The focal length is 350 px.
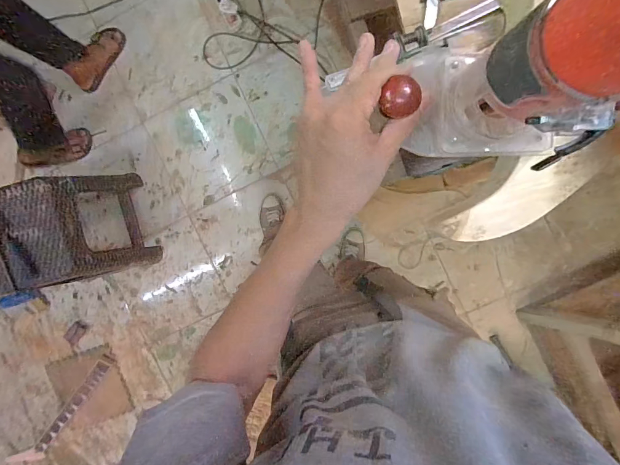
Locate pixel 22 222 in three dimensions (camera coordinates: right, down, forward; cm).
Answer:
(-76.2, -2.5, 84.7)

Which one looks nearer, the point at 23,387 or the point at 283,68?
the point at 283,68

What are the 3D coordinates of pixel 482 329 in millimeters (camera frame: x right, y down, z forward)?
(646, 371, 1372)

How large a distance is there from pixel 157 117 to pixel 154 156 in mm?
144

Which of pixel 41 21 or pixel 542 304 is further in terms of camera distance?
pixel 542 304

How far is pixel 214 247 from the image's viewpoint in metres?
1.34

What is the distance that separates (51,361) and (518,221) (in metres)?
1.74

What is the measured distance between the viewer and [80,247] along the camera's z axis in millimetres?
934

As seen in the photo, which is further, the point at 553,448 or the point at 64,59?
the point at 64,59

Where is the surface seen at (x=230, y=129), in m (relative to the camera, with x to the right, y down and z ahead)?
(-0.304, -0.389, 1.285)

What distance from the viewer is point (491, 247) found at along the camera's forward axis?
4.427 feet

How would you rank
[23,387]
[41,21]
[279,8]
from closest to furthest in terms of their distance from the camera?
1. [41,21]
2. [279,8]
3. [23,387]

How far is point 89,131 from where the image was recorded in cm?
124.7

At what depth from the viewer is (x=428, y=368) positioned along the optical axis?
0.32 metres

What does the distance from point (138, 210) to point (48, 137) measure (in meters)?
0.42

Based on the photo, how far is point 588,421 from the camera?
1311 mm

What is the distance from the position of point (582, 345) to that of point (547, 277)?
0.25m

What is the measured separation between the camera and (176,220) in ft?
4.30

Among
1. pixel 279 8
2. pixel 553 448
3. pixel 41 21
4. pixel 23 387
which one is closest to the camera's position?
pixel 553 448

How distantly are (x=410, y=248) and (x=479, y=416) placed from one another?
1083mm

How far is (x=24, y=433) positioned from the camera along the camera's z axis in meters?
1.37

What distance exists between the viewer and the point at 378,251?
1.33m

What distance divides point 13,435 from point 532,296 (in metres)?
2.23
